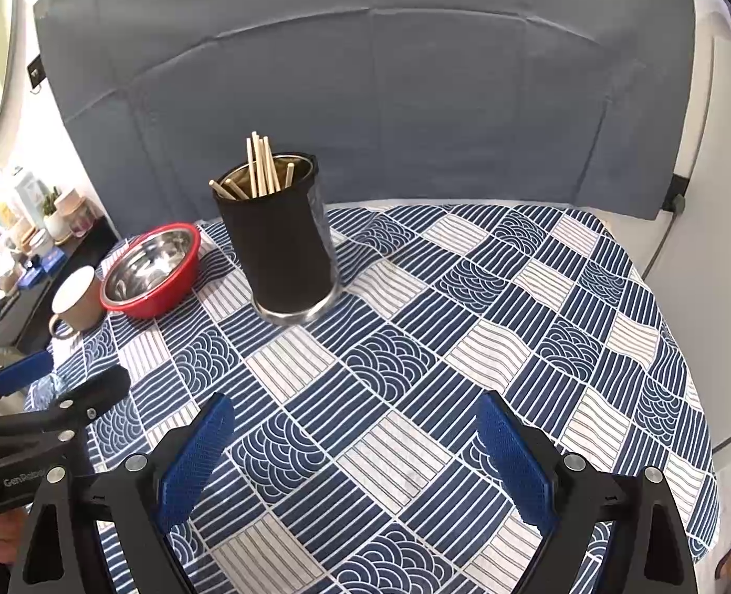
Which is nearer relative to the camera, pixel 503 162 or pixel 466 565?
pixel 466 565

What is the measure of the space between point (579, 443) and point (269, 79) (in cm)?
56.4

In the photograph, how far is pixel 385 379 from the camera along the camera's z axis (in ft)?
1.010

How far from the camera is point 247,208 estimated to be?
0.260 meters

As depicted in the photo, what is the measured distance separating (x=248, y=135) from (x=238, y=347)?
31.1cm

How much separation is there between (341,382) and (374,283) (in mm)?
133

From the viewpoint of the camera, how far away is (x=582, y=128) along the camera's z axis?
1.222ft

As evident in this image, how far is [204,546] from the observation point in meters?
0.195

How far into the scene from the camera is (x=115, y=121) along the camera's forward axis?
1.202 feet

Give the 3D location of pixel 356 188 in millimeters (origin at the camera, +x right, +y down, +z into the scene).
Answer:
(-13, -173, 494)

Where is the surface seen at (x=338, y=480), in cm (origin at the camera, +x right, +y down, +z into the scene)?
(-2.2, 15.6, 24.2)

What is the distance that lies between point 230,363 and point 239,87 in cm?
37.2

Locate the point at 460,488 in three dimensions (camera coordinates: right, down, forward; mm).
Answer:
(82, 159, 229)

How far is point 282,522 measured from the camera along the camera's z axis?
216mm

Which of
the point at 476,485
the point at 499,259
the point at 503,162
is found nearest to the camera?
the point at 476,485

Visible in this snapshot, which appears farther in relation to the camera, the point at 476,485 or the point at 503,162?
the point at 503,162

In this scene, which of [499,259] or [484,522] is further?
[499,259]

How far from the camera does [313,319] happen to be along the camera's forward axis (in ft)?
1.200

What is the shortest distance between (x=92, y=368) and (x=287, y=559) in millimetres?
367

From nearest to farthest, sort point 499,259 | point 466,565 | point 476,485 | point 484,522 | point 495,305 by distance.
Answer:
point 466,565
point 484,522
point 476,485
point 495,305
point 499,259

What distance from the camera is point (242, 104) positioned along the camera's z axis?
1.250 feet

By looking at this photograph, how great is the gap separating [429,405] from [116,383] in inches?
9.98

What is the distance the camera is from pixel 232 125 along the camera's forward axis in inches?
15.95
